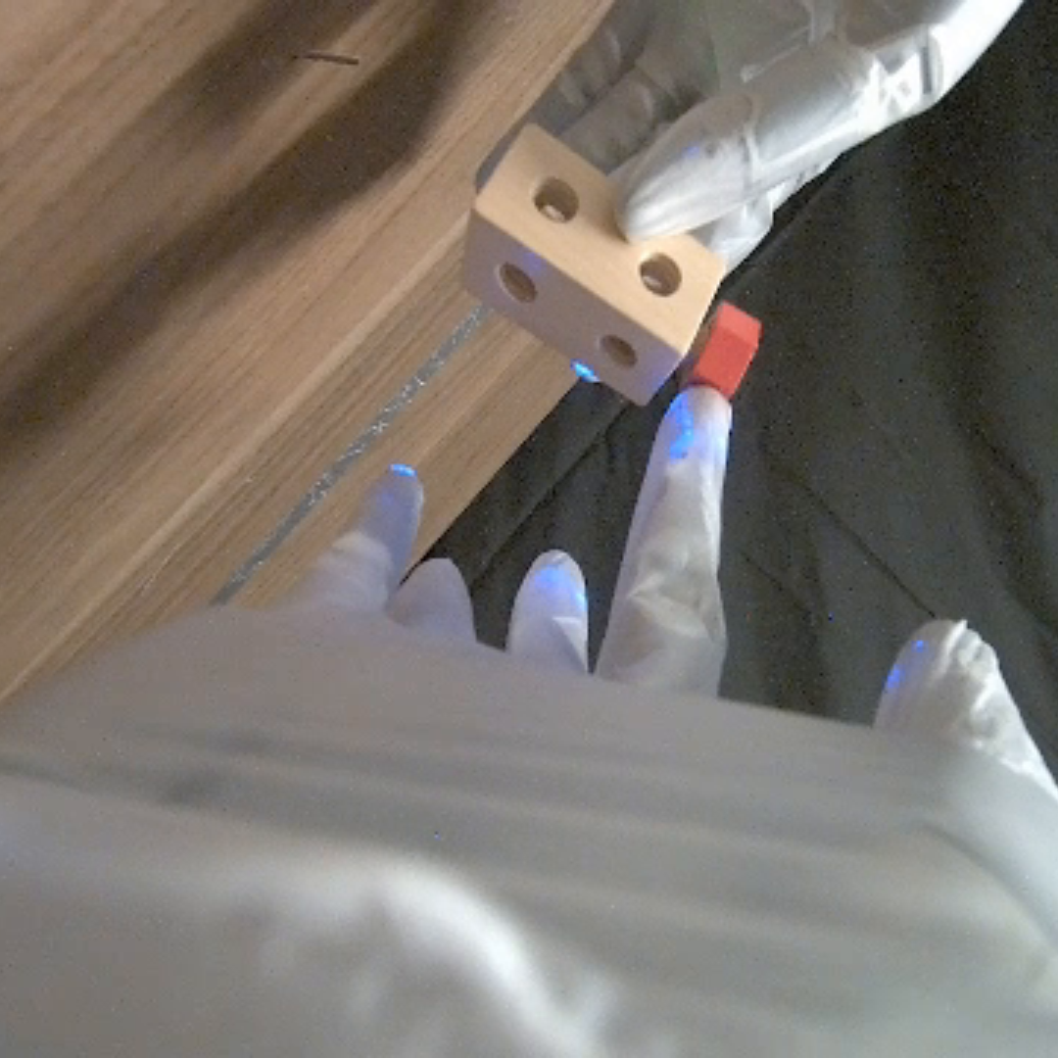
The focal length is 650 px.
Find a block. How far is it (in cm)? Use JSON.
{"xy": [612, 295], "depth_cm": 15.4}
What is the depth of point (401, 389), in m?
0.39
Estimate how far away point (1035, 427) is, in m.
0.70
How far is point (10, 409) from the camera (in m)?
0.20
